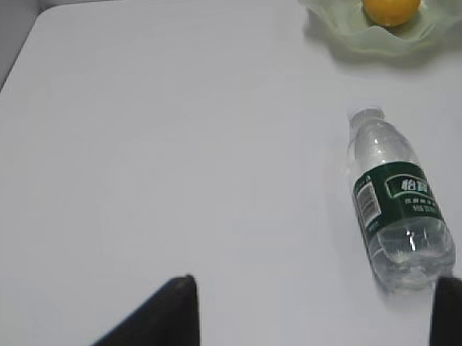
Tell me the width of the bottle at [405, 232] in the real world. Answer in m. 0.058m, roughly.
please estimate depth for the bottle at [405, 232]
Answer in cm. It's about 36.5cm away.
